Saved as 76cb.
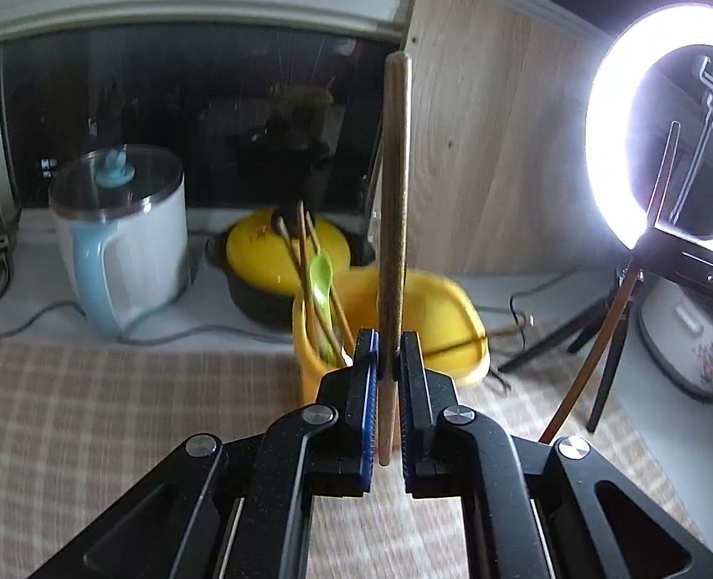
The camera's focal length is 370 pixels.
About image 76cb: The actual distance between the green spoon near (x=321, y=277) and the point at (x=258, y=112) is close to 313 millimeters.
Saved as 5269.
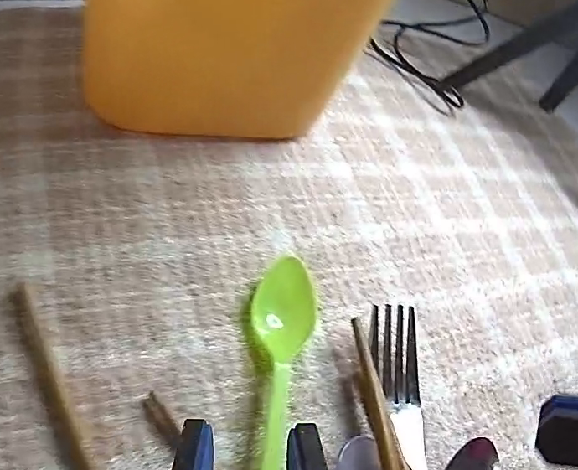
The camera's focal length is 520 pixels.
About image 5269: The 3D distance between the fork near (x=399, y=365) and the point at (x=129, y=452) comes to 107 millimeters.
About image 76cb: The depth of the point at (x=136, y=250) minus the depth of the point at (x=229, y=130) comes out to -143 millimeters.
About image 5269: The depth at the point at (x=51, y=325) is 158 millimeters.
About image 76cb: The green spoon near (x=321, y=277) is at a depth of 287 millimeters.
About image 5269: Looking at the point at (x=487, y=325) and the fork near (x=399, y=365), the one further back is the point at (x=487, y=325).
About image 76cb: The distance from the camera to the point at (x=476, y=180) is 488 millimeters.
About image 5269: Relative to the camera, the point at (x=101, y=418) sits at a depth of 146 millimeters.
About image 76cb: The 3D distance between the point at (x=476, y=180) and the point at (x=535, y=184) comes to 116 millimeters.
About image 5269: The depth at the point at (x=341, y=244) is 227 millimeters.
